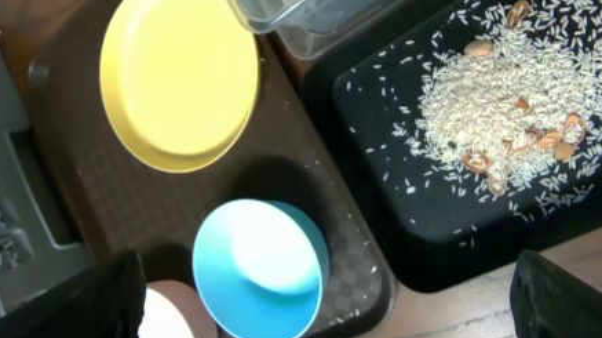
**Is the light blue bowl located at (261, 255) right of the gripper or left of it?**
Relative to the gripper, the light blue bowl located at (261, 255) is on the left.

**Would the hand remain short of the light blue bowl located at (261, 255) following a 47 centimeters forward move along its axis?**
No

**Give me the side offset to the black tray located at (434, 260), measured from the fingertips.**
The side-to-side move that centers the gripper on the black tray located at (434, 260) is 8.6 centimeters right.

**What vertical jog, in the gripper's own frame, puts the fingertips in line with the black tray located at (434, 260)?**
The TCP, moving up or down in the gripper frame to center on the black tray located at (434, 260), needs to go 16.8 centimeters down.

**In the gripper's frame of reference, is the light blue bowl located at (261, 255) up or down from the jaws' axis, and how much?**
The up/down move of the end effector in its own frame that lines it up with the light blue bowl located at (261, 255) is 20.5 centimeters down.

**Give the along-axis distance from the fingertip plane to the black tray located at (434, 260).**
The fingertips would draw even with the black tray located at (434, 260) after a forward move of 20.1 centimeters.

